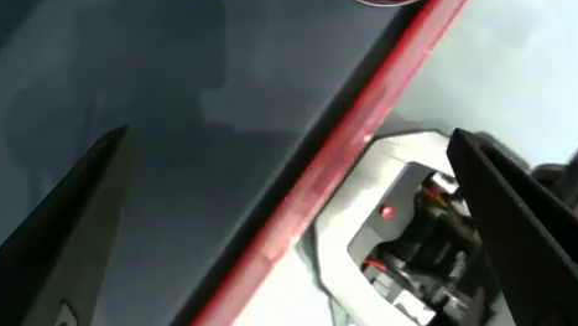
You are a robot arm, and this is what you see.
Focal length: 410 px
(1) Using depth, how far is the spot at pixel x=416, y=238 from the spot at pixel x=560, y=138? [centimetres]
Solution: I'd say 54.3 centimetres.
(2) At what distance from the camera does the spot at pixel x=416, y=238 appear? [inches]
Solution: Close to 38.9 inches.
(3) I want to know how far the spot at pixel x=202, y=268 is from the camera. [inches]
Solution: Roughly 7.3 inches from the viewpoint.
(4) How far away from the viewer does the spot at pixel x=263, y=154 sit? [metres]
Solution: The depth is 0.190 metres.
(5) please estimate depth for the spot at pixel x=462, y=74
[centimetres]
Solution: The depth is 114.4 centimetres.
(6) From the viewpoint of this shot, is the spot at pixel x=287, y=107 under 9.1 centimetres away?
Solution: no
